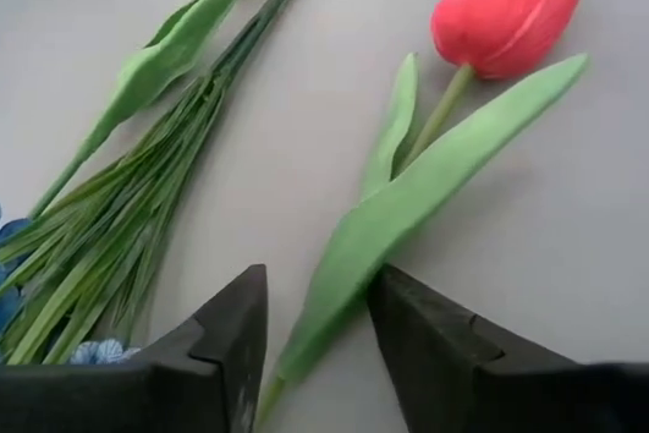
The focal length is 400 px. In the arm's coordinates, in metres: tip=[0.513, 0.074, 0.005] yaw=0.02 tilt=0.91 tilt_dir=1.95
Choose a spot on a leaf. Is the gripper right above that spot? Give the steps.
Leaf: at (395, 210)
Where the gripper would land: (321, 282)
Offset right in the picture ≈ 0.024 m
Offset up in the picture ≈ 0.010 m
Picture right, in the arm's axes = (cos(yaw), sin(yaw)) = (cos(0.02), sin(0.02)) = (1.000, 0.020)
Picture up, in the arm's axes = (-sin(yaw), cos(yaw)) = (-0.020, 1.000)
Move = offset right × picture right + offset up × picture up = 0.024 × (1.000, 0.020) + 0.010 × (-0.020, 1.000) = (0.024, 0.010) m
New position = tip + move = (0.513, 0.074) + (0.024, 0.010) = (0.537, 0.084) m
Distance to move = √(0.024² + 0.010²) = 0.026 m
Lined up (within 0.02 m)? 0.026 ≥ 0.02, so no
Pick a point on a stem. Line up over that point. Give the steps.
Stem: at (463, 77)
Where the gripper would land: (321, 282)
Offset right in the picture ≈ 0.046 m
Offset up in the picture ≈ 0.049 m
Picture right, in the arm's axes = (cos(yaw), sin(yaw)) = (cos(0.02), sin(0.02)) = (1.000, 0.020)
Picture up, in the arm's axes = (-sin(yaw), cos(yaw)) = (-0.020, 1.000)
Move = offset right × picture right + offset up × picture up = 0.046 × (1.000, 0.020) + 0.049 × (-0.020, 1.000) = (0.045, 0.050) m
New position = tip + move = (0.513, 0.074) + (0.045, 0.050) = (0.558, 0.124) m
Distance to move = √(0.045² + 0.050²) = 0.067 m
Lined up to begin with (within 0.02 m)? 0.067 ≥ 0.02, so no
